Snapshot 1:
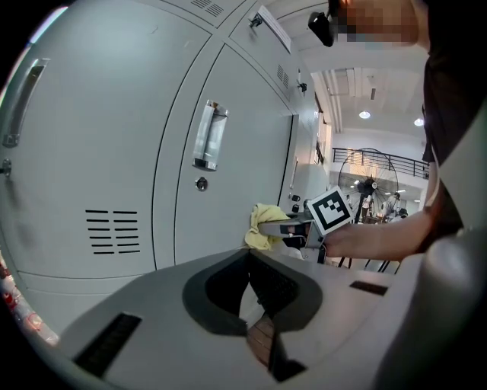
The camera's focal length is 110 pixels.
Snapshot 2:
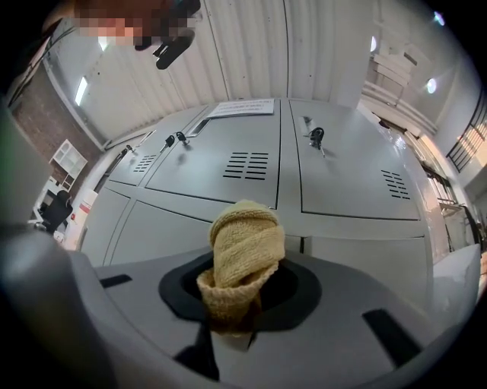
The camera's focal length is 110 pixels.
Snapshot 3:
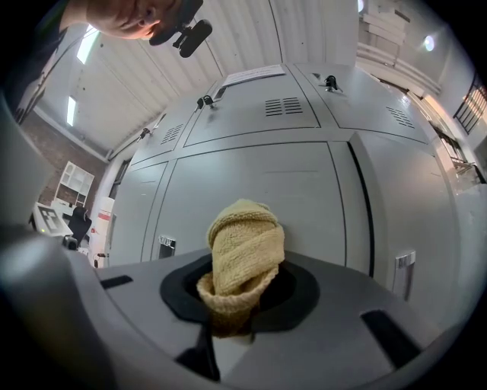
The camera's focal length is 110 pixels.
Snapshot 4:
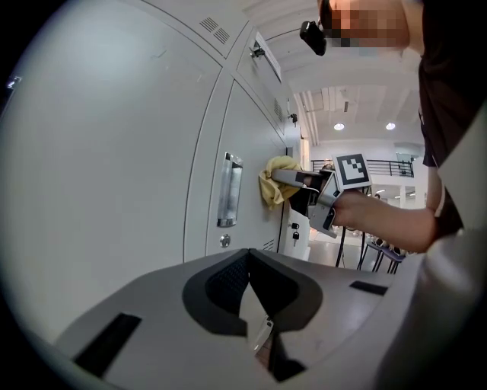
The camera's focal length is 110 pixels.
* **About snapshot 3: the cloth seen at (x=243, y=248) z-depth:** 2.9 inches
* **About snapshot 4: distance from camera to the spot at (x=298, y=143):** 23.5 inches
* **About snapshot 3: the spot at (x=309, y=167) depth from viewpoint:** 5.0 inches
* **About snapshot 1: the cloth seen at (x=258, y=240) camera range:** 10.0 inches
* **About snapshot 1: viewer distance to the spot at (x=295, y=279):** 2.3 inches
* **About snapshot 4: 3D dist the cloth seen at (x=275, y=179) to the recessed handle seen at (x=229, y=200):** 4.9 inches
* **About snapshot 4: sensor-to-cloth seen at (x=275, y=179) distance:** 9.7 inches
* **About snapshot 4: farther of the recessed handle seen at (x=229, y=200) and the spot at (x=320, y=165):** the spot at (x=320, y=165)
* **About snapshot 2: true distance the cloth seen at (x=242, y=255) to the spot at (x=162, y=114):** 94.7 inches
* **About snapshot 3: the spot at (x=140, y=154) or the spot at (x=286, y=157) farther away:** the spot at (x=140, y=154)
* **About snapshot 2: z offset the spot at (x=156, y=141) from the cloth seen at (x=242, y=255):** 9.7 inches
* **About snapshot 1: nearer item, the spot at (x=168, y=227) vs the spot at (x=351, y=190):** the spot at (x=168, y=227)
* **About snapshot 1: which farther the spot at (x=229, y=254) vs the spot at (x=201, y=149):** the spot at (x=201, y=149)
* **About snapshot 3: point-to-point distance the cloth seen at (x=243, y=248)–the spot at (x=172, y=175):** 7.8 inches
